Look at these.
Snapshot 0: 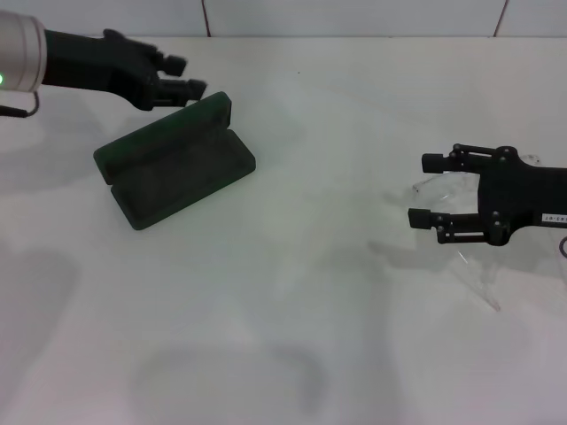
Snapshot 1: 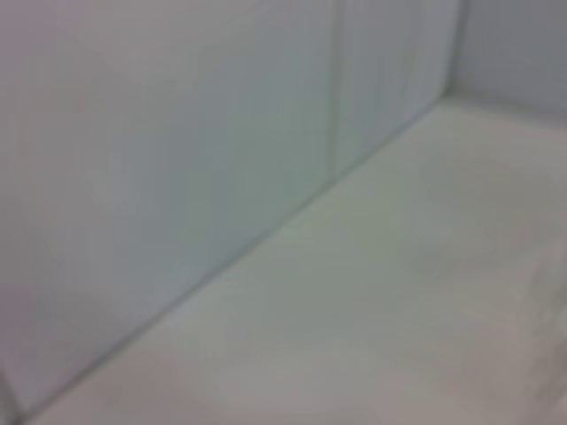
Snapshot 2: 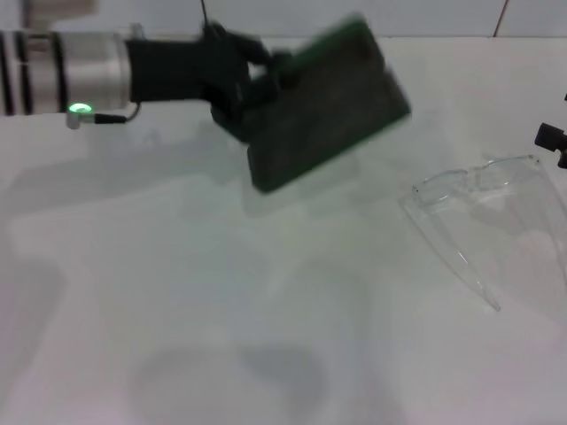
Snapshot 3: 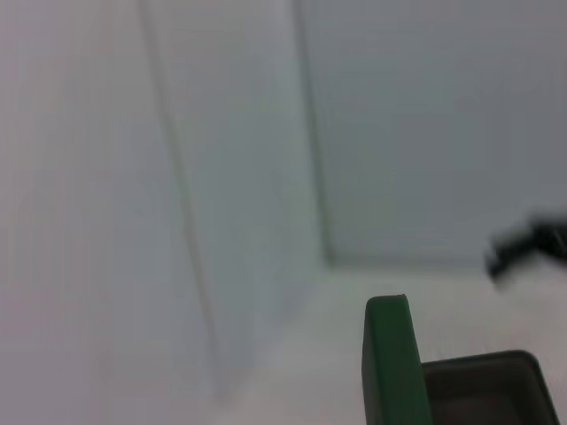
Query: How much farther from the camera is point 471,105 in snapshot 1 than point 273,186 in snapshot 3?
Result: 6.8 inches.
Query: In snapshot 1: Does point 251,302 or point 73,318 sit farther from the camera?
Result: Point 251,302.
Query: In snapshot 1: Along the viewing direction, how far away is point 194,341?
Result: 16.4 inches.
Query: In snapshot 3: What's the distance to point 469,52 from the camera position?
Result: 24.3 inches.
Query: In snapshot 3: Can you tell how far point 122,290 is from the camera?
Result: 16.9 inches.
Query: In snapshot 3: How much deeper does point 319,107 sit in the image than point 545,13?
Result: 4.9 inches.
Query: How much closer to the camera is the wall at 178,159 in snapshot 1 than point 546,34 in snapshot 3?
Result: 8.3 inches.
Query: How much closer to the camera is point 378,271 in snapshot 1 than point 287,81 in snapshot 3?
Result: 7.1 inches.
